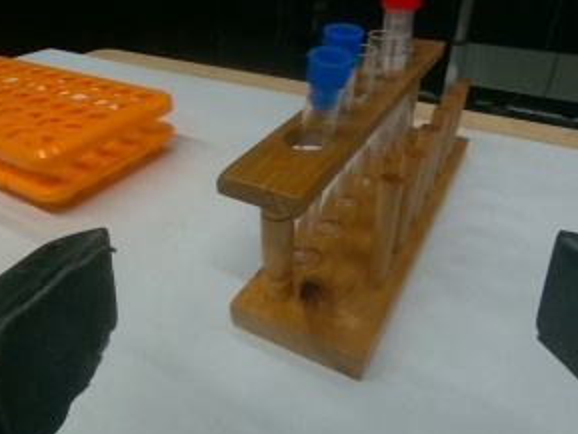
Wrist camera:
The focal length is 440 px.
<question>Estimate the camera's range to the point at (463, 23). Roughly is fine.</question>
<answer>I'd say 60 inches.</answer>
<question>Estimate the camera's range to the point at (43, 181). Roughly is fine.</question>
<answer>I'd say 11 inches.</answer>
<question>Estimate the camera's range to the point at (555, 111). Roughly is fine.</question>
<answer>I'd say 73 inches.</answer>
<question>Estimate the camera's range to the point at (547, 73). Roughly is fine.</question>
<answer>I'd say 59 inches.</answer>
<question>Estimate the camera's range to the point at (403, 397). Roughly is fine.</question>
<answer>I'd say 7 inches.</answer>
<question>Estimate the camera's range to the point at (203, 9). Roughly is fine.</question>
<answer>I'd say 60 inches.</answer>
